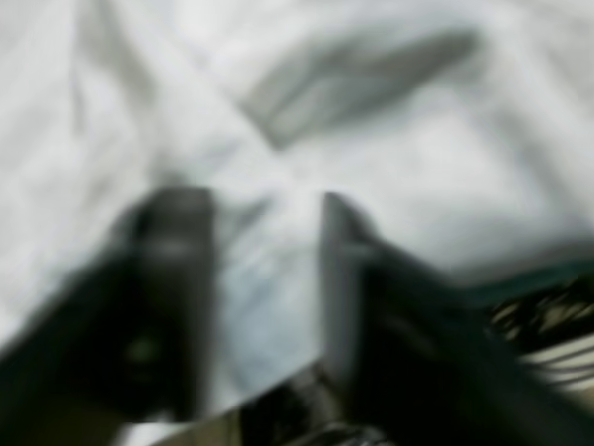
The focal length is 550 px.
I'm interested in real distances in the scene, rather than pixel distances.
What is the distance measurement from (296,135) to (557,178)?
0.055 metres

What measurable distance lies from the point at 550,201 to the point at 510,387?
6.1 centimetres

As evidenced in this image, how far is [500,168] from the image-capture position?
0.121 m

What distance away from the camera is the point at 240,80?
12.6 cm

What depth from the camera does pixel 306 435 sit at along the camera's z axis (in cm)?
81.7

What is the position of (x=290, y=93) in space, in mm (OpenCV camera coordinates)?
(-2, -29, 124)

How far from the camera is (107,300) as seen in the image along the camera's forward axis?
8.1 cm

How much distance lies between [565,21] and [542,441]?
98 mm

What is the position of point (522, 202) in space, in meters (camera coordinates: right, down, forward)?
(0.047, -0.004, 0.118)

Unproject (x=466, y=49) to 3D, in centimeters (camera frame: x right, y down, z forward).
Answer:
(3.7, -3.8, 12.6)

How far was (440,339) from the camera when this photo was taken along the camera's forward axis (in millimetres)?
74

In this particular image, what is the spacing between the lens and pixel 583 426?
6.0 centimetres

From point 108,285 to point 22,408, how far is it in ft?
0.083

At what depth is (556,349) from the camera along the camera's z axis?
2.483 feet

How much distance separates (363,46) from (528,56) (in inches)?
1.40

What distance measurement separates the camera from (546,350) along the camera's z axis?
2.494 feet

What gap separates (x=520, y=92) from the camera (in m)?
0.121

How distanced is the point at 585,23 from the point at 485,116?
1.08 inches
